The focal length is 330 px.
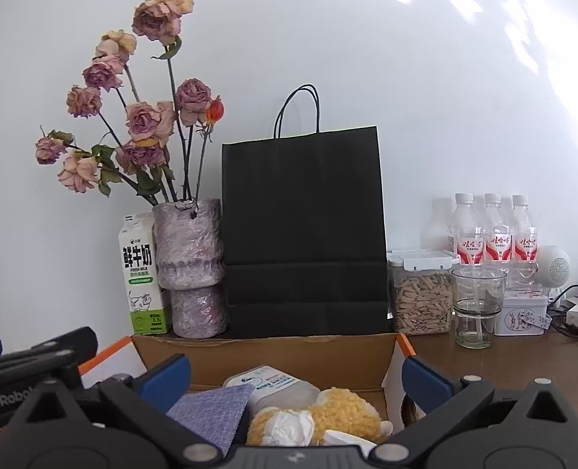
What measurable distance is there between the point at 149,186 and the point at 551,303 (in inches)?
30.64

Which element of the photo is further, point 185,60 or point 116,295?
point 116,295

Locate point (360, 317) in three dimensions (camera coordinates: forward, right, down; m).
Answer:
(0.483, 0.110, 0.127)

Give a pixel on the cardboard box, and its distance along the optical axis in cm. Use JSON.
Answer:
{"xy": [297, 351], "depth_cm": 33.4}

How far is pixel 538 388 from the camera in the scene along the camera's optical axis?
0.064 metres

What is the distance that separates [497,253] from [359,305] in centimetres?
27.4

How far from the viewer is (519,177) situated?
52.0 cm

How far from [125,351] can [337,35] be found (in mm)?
661

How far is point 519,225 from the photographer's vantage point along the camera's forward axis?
1.630 feet

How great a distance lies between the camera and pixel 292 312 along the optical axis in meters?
0.506

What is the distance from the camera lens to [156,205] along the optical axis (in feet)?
1.744

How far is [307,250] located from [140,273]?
322 mm

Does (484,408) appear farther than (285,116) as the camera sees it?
No

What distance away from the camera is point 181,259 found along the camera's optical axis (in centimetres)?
52.0

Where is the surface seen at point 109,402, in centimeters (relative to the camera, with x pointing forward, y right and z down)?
(6.8, -4.8, 4.2)

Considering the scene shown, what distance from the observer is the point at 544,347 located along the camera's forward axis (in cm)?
35.3

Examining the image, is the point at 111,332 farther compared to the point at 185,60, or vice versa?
the point at 111,332

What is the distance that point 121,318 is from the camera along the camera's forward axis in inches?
27.74
